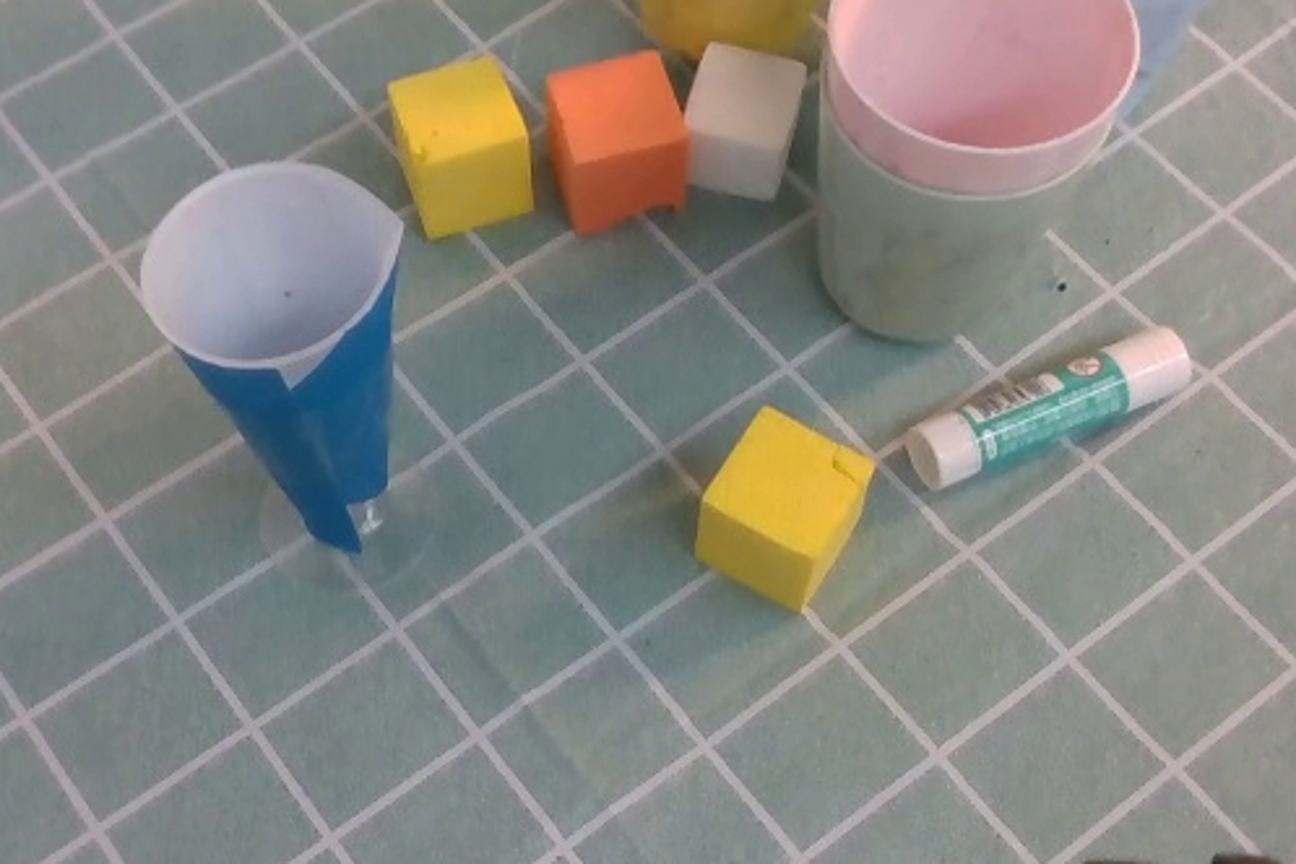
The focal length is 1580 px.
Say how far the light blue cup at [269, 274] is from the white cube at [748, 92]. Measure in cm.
about 18.1 cm
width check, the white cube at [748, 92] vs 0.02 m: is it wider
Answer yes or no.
yes
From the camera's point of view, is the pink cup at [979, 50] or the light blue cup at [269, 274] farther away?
the pink cup
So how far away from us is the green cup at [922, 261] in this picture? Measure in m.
about 0.429 m
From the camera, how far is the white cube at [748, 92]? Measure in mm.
about 487 mm
